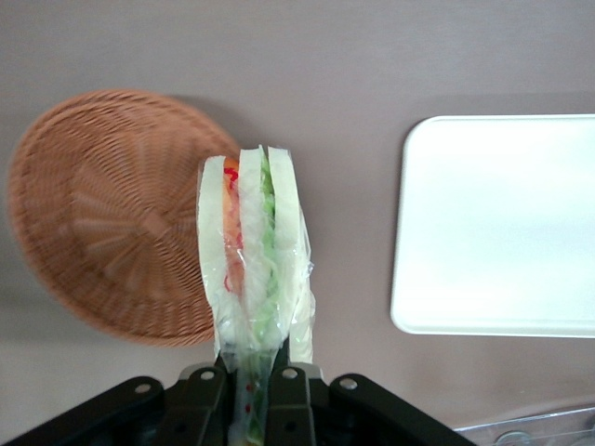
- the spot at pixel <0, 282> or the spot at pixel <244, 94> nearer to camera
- The spot at pixel <244, 94>.
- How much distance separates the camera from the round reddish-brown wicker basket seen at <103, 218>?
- 43.0cm.
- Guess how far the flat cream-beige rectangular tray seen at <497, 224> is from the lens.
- 40.4cm.
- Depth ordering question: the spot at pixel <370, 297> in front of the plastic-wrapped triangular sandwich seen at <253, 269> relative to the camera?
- Nope.
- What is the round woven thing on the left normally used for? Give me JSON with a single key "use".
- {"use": "holding or serving items such as bread or fruit"}
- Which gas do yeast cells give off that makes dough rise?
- Carbon dioxide
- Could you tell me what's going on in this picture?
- A black gripper is holding a plastic-wrapped sandwich over a grey-beige surface, with a round woven basket on the left and a pale rectangular tray on the right.
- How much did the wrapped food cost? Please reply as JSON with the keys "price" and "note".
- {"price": null, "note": "The photo doesn't show a price, so I can't tell."}
